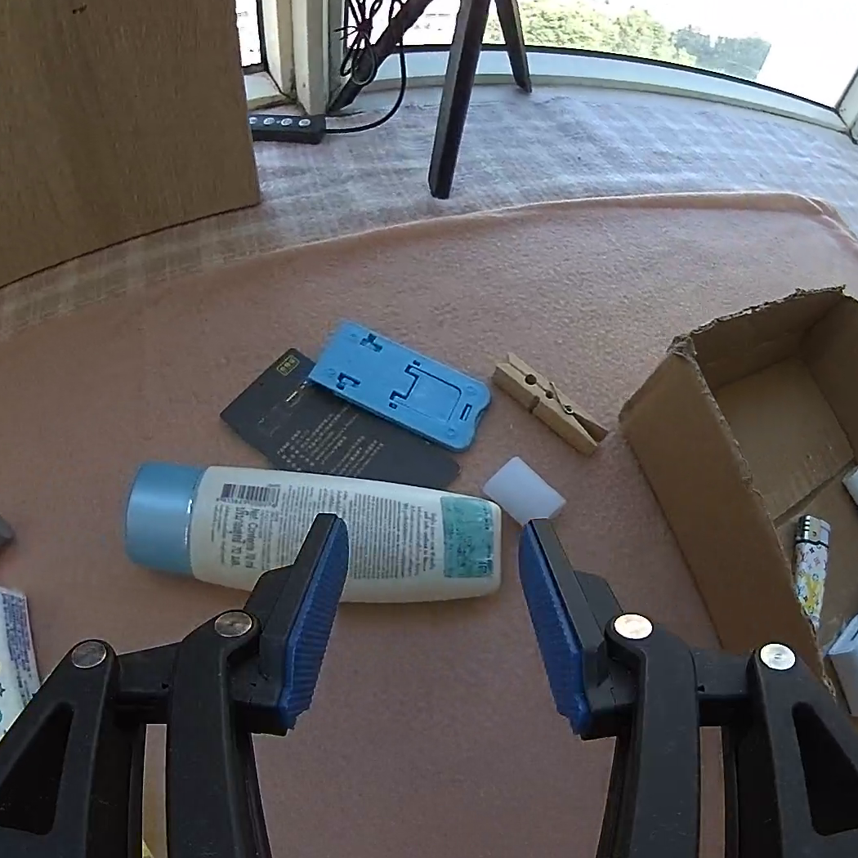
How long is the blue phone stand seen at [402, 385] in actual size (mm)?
approx. 78 mm

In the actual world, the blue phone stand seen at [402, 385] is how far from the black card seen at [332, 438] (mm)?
approx. 39 mm

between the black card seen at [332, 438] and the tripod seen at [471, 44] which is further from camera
the tripod

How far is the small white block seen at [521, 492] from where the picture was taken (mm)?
approx. 200 mm

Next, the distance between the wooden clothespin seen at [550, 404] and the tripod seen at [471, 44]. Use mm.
approx. 221 mm

